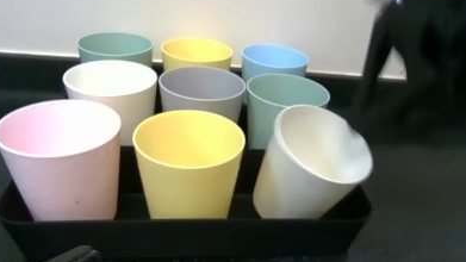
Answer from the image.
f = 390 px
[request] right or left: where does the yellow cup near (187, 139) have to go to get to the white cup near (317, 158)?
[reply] Right
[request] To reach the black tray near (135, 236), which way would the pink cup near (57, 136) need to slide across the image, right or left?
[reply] Right
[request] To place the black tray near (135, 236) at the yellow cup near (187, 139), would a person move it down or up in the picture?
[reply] Up
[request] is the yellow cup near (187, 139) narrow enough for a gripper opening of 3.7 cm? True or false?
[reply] False
